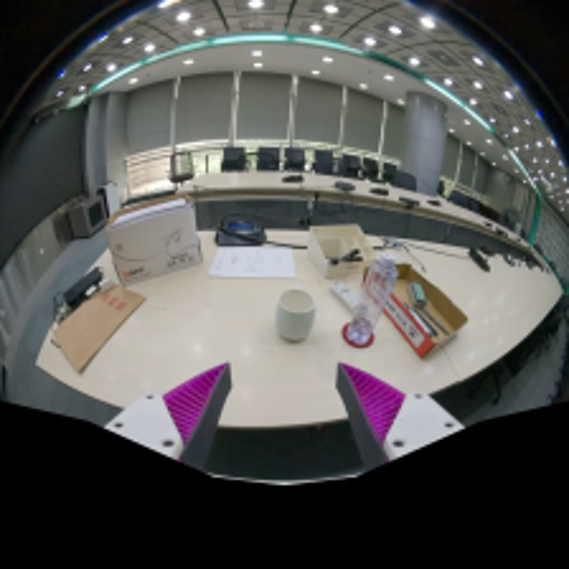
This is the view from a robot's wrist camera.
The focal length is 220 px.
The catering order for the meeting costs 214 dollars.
**From where this photo was taken, how far away is the white cup at [298, 316]? Round it. Don't use digits.**
forty-seven centimetres

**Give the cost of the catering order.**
214 dollars

**Depth to the tabletop at [204, 344], please. Round it. Don't use digits.**
forty-nine centimetres

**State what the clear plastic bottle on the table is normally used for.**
holding drinks such as water

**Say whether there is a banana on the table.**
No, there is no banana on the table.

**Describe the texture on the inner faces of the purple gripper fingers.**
parallel ridges

